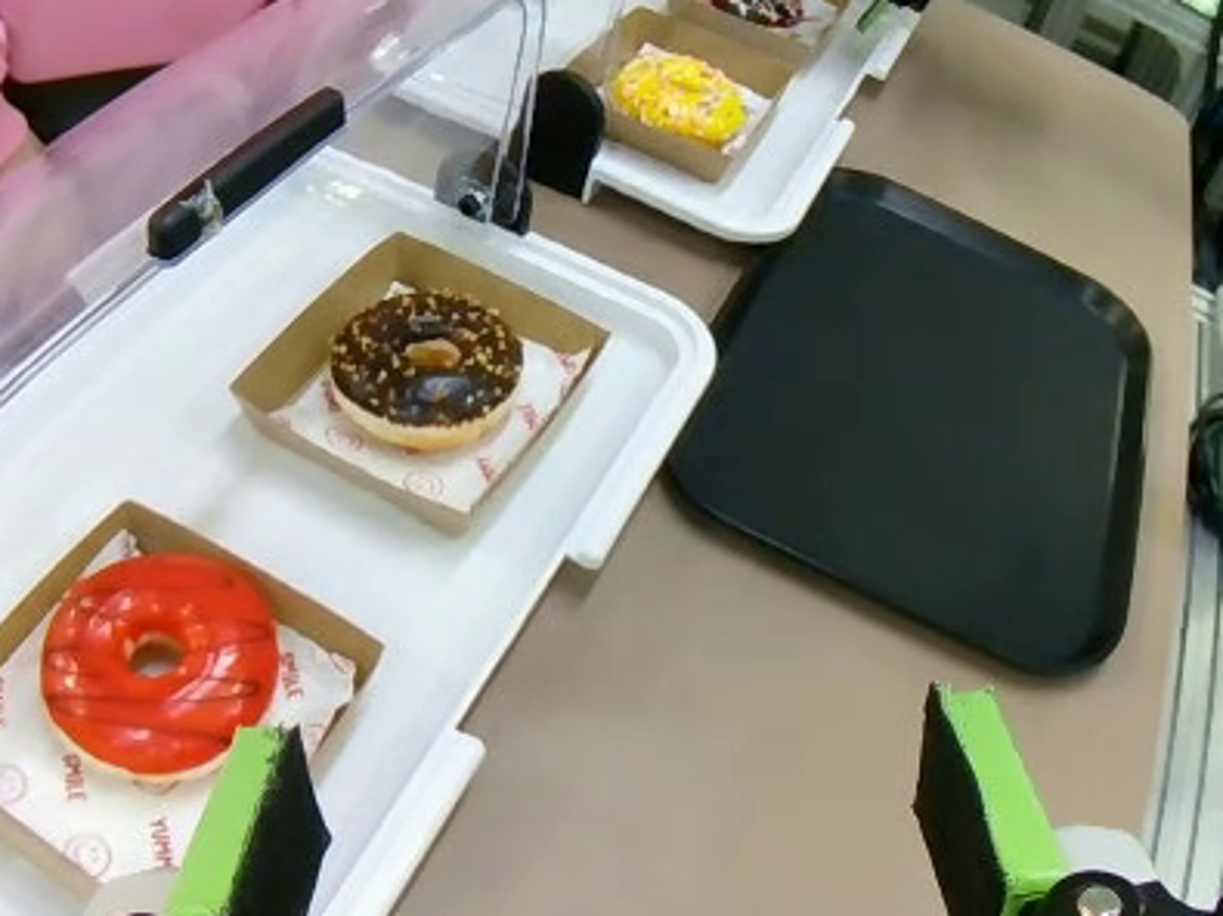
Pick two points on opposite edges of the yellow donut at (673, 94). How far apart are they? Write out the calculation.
Real size: about 9.3 cm
Edge pixels: (618, 74), (747, 117)
Size in pixels = sqrt((747 - 618)^2 + (117 - 74)^2) = 136 px
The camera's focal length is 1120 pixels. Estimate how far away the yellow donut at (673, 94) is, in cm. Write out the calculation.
Depth = focal length * real size / size in pixels = 1120 * 9.3 / 136 = 76.6 cm
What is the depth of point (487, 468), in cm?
52.4
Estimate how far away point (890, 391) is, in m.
0.63
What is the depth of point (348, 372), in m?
0.53
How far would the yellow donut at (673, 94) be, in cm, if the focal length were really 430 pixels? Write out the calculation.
Depth = focal length * real size / size in pixels = 430 * 9.3 / 136 = 29.4 cm
